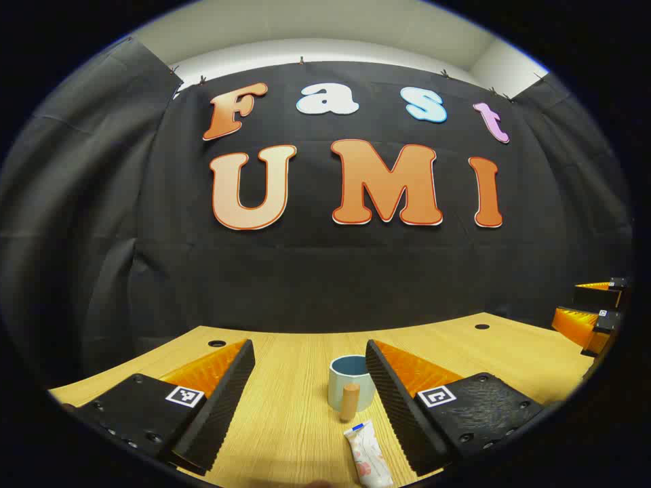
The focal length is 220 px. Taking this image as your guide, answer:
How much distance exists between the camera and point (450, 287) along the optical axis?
2.361 ft

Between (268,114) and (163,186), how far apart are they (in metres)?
0.549

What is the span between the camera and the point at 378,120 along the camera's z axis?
0.746 m

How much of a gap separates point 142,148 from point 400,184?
1.133 m

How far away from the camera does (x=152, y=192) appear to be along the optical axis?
2.211 feet

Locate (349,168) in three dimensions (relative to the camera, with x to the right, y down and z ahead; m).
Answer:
(0.088, -0.300, 0.716)

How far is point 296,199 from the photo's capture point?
71.1cm

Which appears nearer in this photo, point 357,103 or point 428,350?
point 428,350

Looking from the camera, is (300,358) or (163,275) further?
(163,275)

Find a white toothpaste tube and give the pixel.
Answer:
(369, 455)

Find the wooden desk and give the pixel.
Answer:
[292,407]

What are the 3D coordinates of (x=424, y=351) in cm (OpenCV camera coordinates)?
(26.5, 31.2, 45.9)

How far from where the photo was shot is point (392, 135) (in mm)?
744

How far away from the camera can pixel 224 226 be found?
69.8 centimetres

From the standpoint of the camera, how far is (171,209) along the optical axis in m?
0.684

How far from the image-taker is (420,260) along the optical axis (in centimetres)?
71.6

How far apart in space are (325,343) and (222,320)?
0.388m

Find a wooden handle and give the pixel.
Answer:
(350, 401)

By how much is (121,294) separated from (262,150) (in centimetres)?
86.8
